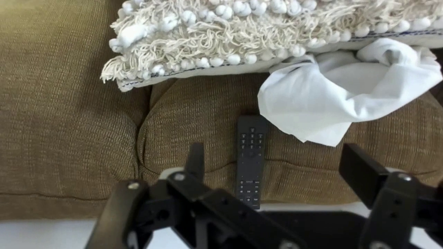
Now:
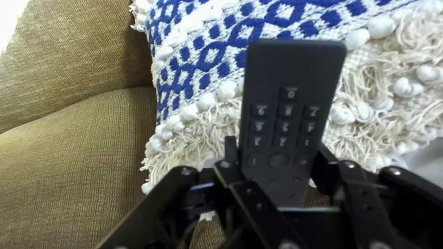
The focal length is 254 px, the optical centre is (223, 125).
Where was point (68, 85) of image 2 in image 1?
out of view
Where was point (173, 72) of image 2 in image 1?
out of view
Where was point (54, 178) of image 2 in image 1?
[21, 45]
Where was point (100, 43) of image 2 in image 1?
out of view
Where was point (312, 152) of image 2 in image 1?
moved
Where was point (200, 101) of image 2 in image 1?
out of view
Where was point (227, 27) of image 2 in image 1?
out of view
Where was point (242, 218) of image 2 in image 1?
on the gripper
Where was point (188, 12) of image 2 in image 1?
out of view
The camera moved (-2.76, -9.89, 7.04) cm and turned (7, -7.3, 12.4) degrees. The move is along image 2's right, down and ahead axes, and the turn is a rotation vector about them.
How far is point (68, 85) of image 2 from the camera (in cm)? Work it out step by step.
In image 1: out of view, so can't triangulate
Estimated depth ≈ 57.2 cm
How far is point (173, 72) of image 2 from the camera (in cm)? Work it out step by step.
In image 1: out of view, so can't triangulate
Estimated depth ≈ 31.4 cm
